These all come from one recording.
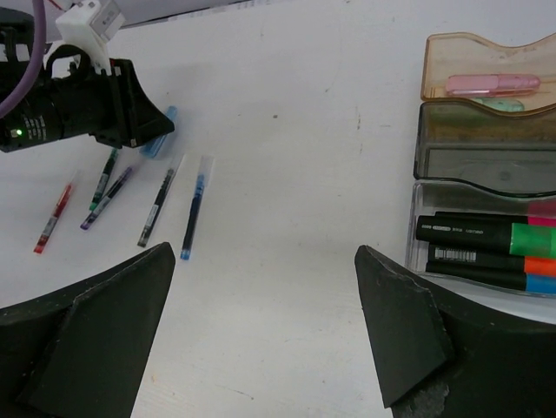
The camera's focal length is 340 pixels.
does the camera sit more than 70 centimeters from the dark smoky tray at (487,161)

No.

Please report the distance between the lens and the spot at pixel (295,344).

33.4 centimeters.

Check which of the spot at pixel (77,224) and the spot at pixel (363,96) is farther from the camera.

The spot at pixel (77,224).

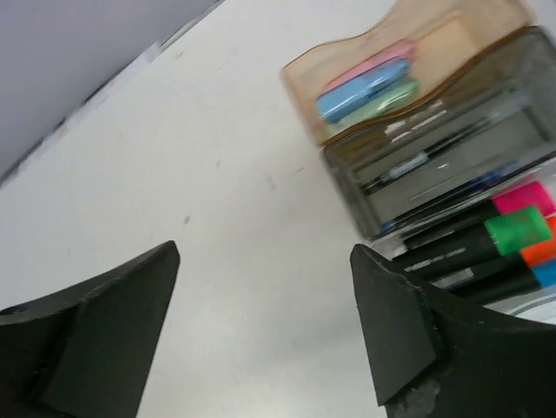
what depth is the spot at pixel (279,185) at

34.7 centimeters.

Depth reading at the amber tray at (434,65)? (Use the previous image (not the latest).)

35.5 centimeters.

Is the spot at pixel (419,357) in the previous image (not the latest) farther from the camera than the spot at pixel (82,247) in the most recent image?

No.

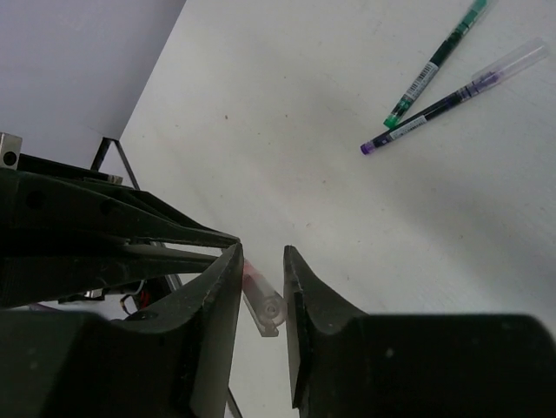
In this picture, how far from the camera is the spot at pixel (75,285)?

16.2 centimeters.

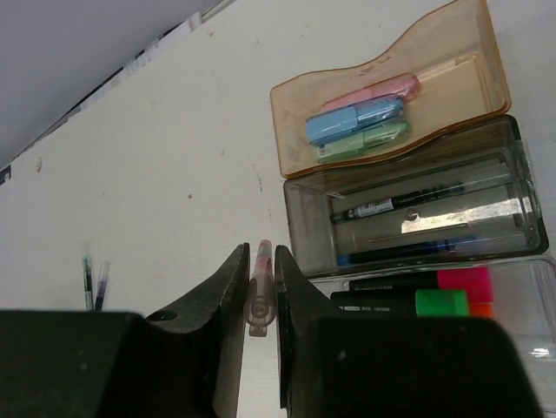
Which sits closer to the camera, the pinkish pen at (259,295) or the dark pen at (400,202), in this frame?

The pinkish pen.

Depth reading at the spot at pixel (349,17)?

32.2 centimeters.

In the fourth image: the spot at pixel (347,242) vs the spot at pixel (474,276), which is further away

The spot at pixel (347,242).

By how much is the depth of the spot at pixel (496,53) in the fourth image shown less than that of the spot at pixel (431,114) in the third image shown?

7.0 centimeters.

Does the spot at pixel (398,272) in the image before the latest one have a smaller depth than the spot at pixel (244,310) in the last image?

No.

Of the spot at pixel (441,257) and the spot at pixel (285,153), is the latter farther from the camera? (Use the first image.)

Yes.

